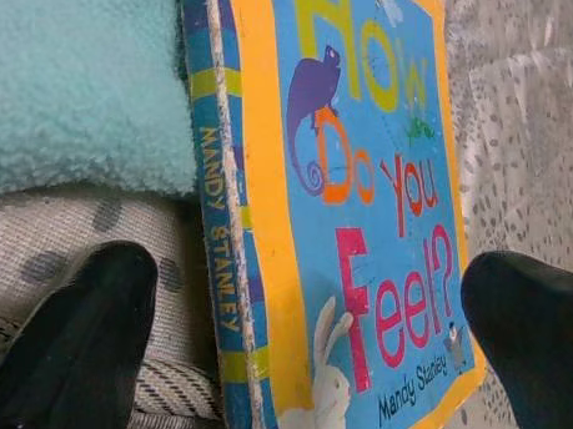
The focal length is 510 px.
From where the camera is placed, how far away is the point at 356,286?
0.150 meters

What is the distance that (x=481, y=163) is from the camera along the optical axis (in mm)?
320

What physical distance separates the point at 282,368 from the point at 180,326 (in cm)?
2.5

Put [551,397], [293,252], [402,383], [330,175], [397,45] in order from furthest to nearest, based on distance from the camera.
[397,45] > [402,383] > [330,175] > [293,252] > [551,397]

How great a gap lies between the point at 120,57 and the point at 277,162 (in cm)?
4.4

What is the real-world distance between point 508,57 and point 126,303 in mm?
406

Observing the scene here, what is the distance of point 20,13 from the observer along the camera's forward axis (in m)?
0.077

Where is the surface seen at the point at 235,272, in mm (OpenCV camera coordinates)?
(-10, 12, 102)

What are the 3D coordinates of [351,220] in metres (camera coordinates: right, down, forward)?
(0.020, 0.002, 0.153)

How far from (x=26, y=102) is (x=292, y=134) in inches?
2.68

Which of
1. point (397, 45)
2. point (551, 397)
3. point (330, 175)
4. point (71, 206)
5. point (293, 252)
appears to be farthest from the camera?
point (397, 45)

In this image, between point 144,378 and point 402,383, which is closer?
point 144,378

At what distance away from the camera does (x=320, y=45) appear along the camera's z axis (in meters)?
0.148

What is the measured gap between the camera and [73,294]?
0.238 ft

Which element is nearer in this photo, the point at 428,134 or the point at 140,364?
the point at 140,364

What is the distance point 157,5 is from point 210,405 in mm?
85

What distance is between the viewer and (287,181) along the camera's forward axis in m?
0.124

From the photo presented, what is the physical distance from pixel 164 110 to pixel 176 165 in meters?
0.011

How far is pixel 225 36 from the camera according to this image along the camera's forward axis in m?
0.108

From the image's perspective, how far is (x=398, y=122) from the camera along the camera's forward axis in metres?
0.197

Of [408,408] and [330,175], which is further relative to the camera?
[408,408]

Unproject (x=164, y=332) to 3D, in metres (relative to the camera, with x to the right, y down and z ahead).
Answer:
(-0.027, 0.026, 0.109)

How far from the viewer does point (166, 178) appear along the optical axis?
0.101m
